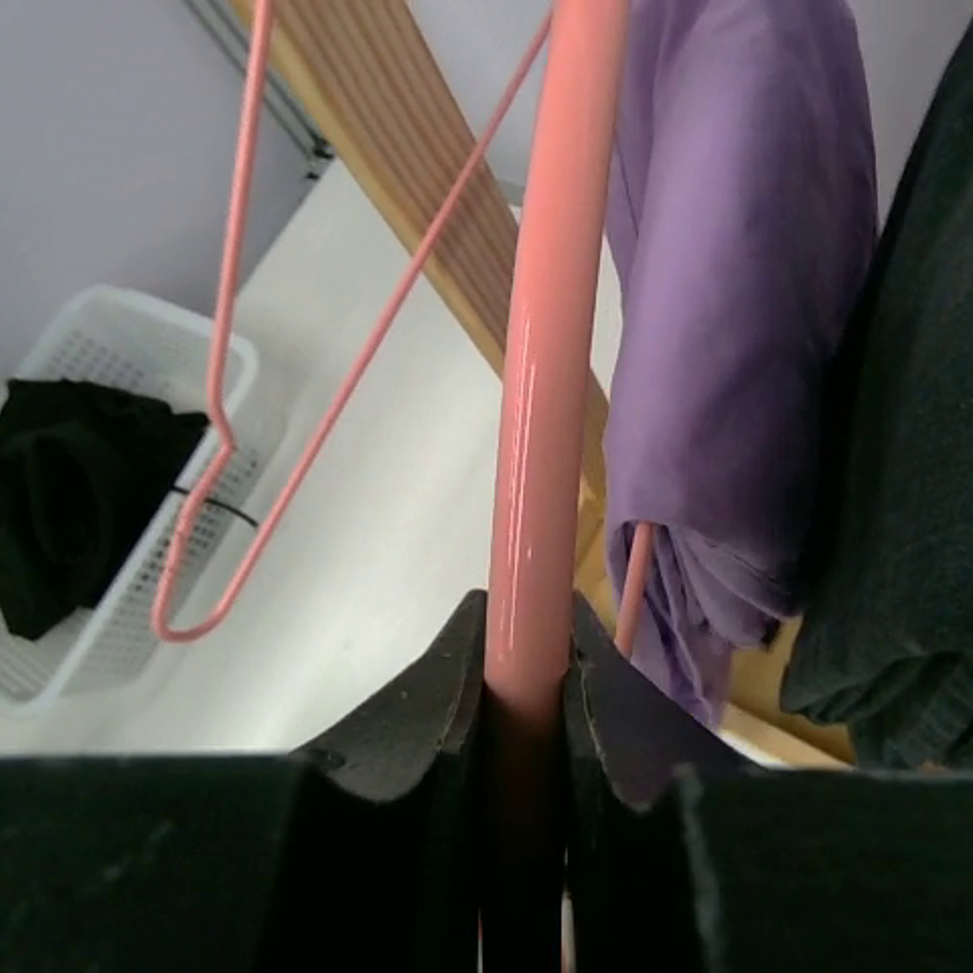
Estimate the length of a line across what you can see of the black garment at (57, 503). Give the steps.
Real size ≈ 22.3 cm
Endpoints: (2, 614), (115, 389)
Size in pixels = √((115 − 2)² + (614 − 389)²) = 252 px
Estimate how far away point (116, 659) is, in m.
0.648
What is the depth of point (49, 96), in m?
0.697
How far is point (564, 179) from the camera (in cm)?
10.9
